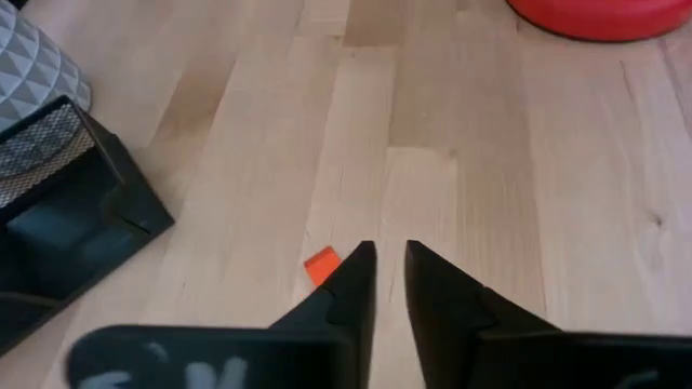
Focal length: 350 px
From the camera's viewpoint, the farther of pixel (199, 58) and pixel (122, 219) is pixel (199, 58).
Straight-line distance, pixel (594, 251) to pixel (199, 58): 33.8 cm.
Measured from the camera, pixel (87, 175) is 26.8 cm away.
Pixel (570, 42) has a depth from the camera of 26.6 cm.
Pixel (655, 246) lies at roughly 19.3 cm from the camera.
A straight line from pixel (570, 42) to pixel (87, 175) would be 38.6 cm long.
The distance from the camera to pixel (57, 68) comes out to 27.5 cm.
The distance from the camera to pixel (594, 251) comes out to 19.7 cm.
